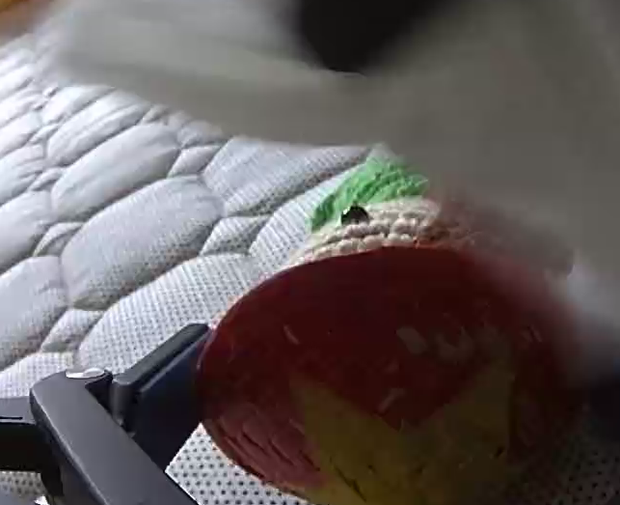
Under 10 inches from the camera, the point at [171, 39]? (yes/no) Yes
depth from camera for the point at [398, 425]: 4.4 inches
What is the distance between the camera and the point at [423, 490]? 4.6 inches
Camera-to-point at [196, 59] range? 4.2 inches
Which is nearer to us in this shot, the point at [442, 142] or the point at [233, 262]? The point at [442, 142]
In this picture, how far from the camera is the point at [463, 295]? 4.3 inches
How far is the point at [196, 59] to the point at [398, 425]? 2.6 inches
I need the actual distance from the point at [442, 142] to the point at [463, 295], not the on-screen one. 1.1 inches
